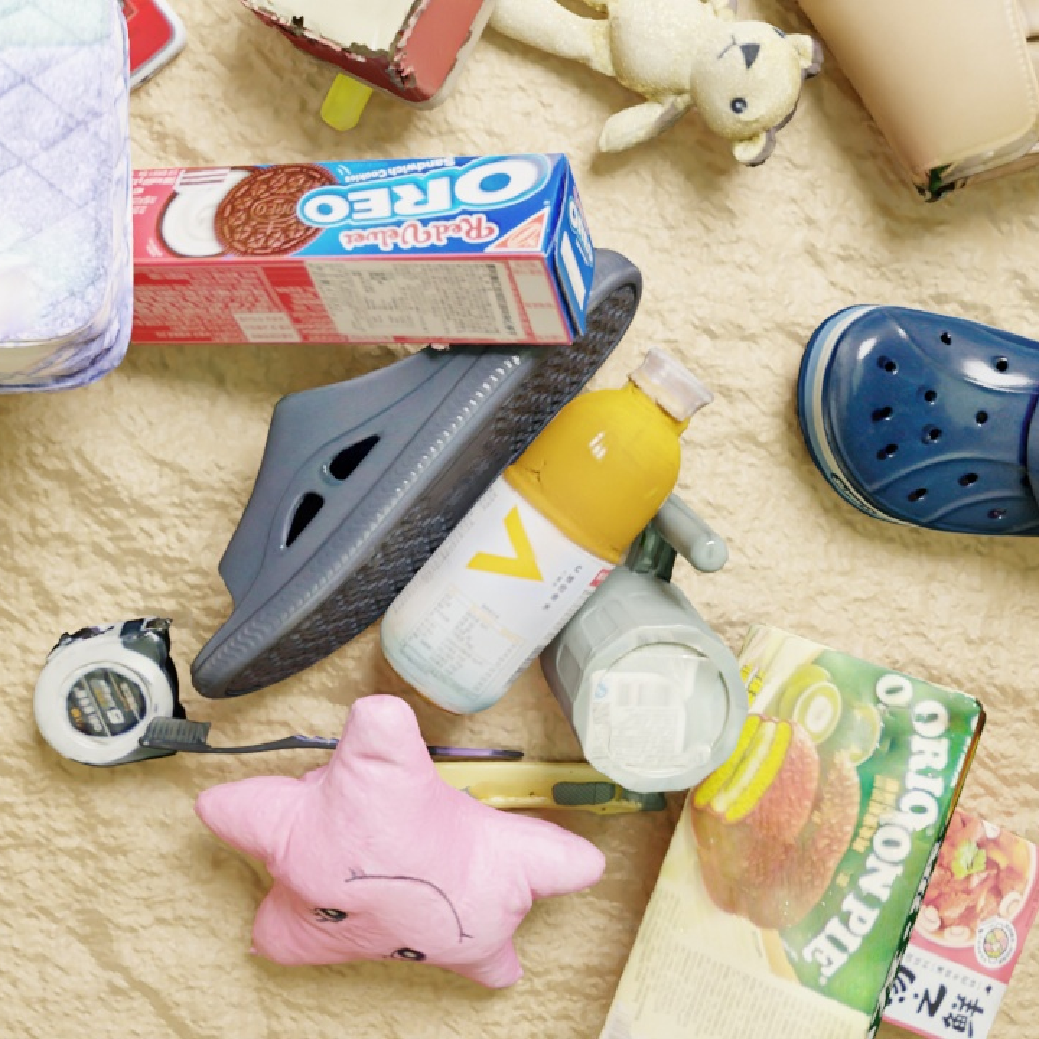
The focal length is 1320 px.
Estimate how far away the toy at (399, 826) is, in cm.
63.9
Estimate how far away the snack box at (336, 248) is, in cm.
54.7
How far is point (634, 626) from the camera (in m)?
0.579
